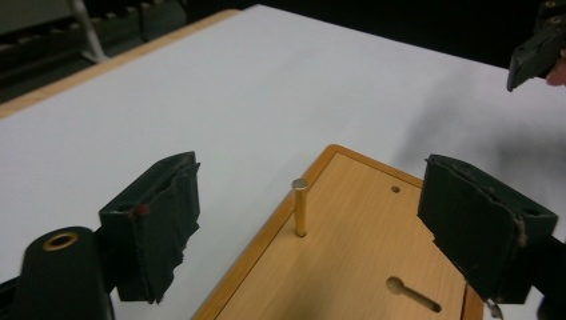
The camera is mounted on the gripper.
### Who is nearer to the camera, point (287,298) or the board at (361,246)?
Point (287,298).

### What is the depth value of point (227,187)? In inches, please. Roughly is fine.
Approximately 9 in.

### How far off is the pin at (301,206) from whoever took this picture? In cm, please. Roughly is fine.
Approximately 15 cm.

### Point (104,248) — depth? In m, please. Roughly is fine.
Approximately 0.07 m.

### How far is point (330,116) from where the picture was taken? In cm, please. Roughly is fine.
Approximately 29 cm.

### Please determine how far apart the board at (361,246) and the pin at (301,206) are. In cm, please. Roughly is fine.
Approximately 5 cm.

